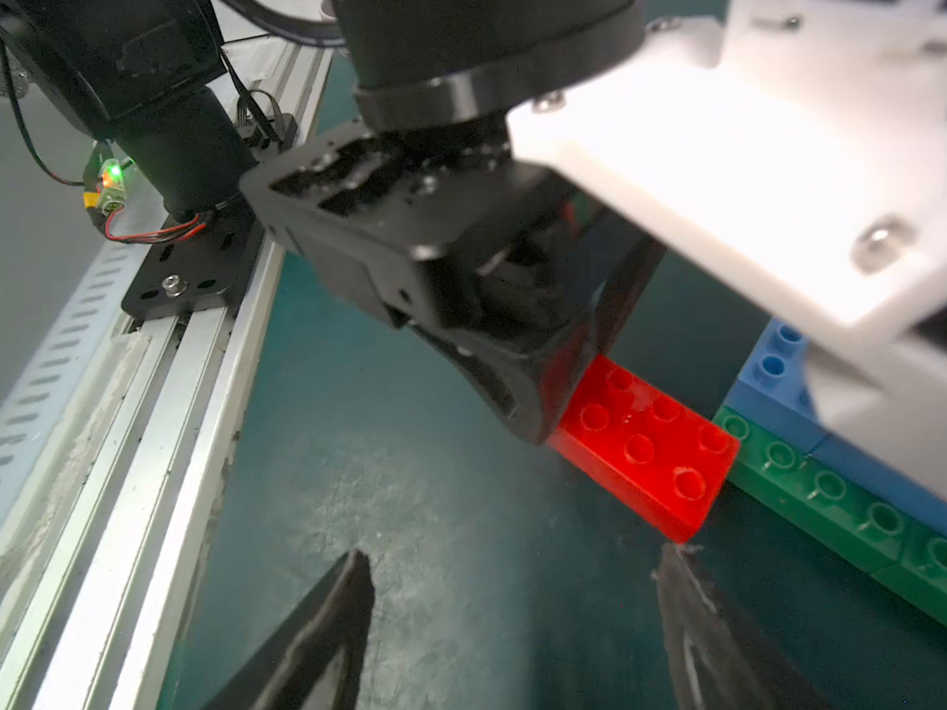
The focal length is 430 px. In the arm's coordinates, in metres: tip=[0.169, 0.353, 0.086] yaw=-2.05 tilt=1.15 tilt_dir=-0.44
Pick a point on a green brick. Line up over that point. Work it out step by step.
Green brick: pixel (853, 522)
Going straight down, the gripper lands at: (526, 634)
Error right in the image: about 0.115 m
Error up in the image: about 0.028 m
Image right, in the arm's axes = (cos(yaw), sin(yaw)) = (cos(-2.05), sin(-2.05)) = (-0.461, -0.887)
Image up, in the arm's axes = (-sin(yaw), cos(yaw)) = (0.887, -0.461)
Move = error right * image right + error up * image up = 0.115 * (-0.461, -0.887) + 0.028 * (0.887, -0.461) = (-0.028, -0.115) m
New position = tip + move = (0.169, 0.353) + (-0.028, -0.115) = (0.141, 0.238) m
Distance to move = sqrt((-0.028)^2 + (-0.115)^2) = 0.118 m
Lined up already (within 0.02 m)? 0.118 >= 0.02, so no
